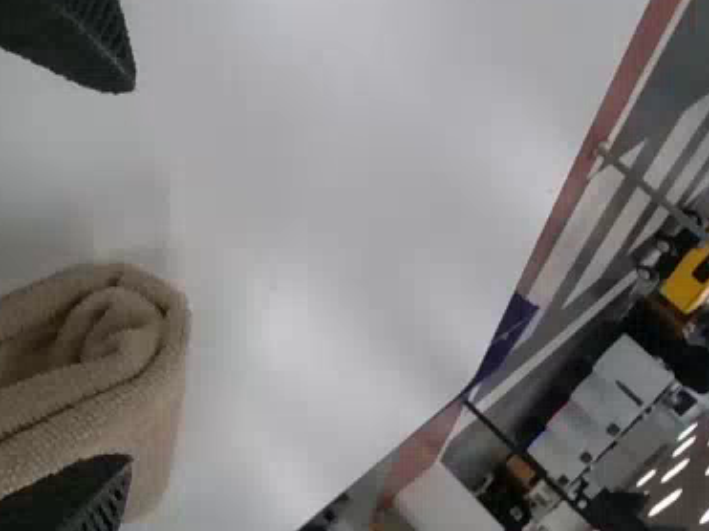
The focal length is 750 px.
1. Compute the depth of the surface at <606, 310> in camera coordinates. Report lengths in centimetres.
Its depth is about 789.2cm.
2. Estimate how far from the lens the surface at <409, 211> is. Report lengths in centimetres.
Roughly 44.8cm.
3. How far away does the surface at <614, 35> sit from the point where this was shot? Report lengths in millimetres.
The camera is 474mm from the surface at <614, 35>.
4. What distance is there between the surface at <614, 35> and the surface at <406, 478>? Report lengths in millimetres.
approx 6258mm
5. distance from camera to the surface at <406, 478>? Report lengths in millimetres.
It's 6405mm away.
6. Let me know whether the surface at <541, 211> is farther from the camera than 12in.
Yes.
